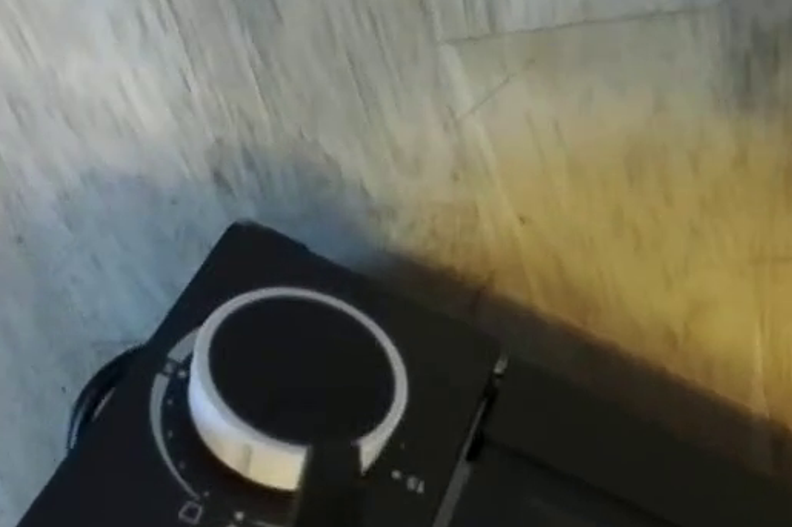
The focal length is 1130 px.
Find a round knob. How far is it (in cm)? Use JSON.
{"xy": [296, 361], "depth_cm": 22.9}
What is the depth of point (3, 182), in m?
0.319
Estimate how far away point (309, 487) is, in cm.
14.1
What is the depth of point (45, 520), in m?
0.213
